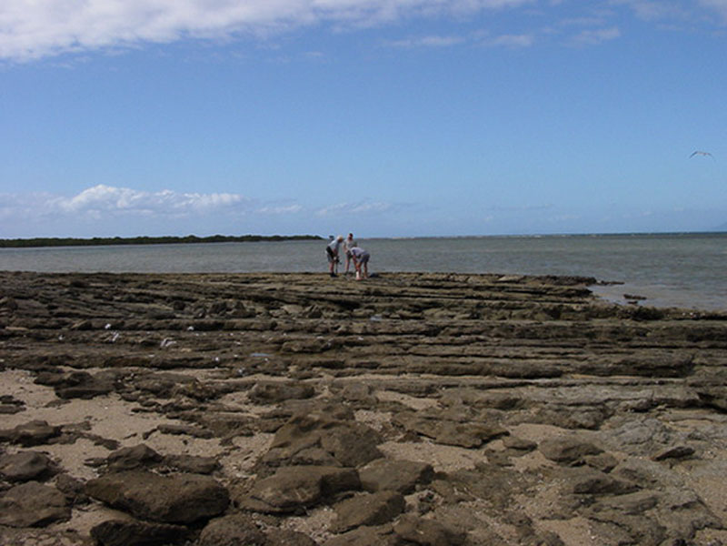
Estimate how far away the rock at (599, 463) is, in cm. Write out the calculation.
Endpoints: (586, 456), (616, 466)
Real span ~ 28.9 cm
Span in the image = sqrt((616 - 586)**2 + (466 - 456)**2) = 32 px
Focal length ~ 630 px
Depth = focal length * real span / span in the image = 630 * 28.9 / 32 = 569.0 cm
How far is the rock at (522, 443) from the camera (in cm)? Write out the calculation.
Endpoints: (502, 440), (537, 447)
Real span ~ 34.3 cm
Span in the image = sqrt((537 - 502)**2 + (447 - 440)**2) = 36 px
Depth = focal length * real span / span in the image = 630 * 34.3 / 36 = 600.2 cm
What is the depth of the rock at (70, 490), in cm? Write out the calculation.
Endpoints: (60, 473), (84, 503)
Real span ~ 29.9 cm
Span in the image = sqrt((84 - 60)**2 + (503 - 473)**2) = 38 px
Depth = focal length * real span / span in the image = 630 * 29.9 / 38 = 495.7 cm
